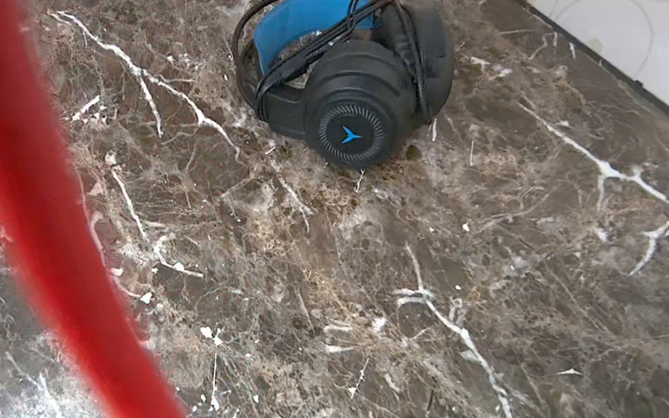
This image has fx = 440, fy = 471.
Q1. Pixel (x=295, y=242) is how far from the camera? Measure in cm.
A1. Approx. 40.5cm.

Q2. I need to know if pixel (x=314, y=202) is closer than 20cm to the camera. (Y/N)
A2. N.

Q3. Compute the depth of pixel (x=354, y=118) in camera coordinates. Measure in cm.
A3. Approx. 38.6cm.

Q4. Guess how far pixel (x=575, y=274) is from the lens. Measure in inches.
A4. Approx. 16.7in.

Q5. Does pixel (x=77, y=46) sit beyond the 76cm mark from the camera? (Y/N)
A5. N.

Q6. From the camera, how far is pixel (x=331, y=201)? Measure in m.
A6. Approx. 0.428m.

